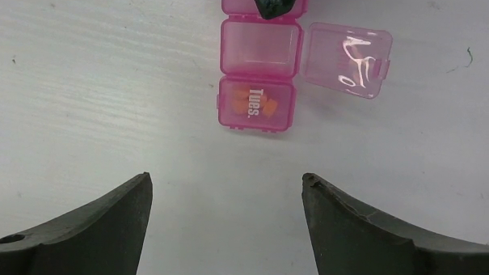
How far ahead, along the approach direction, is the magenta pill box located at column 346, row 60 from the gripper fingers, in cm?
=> 7.1 cm
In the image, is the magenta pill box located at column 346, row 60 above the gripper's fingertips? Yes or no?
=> yes
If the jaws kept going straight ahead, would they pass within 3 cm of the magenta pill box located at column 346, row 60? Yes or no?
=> no
